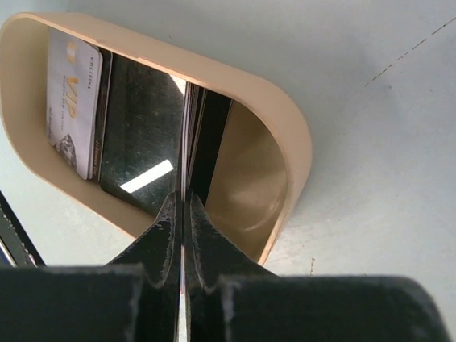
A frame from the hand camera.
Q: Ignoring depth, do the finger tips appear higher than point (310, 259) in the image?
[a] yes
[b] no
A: [a] yes
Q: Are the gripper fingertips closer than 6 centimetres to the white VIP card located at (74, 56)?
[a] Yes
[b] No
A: [b] No
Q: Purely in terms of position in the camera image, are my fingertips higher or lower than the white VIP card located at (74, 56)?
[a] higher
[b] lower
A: [b] lower
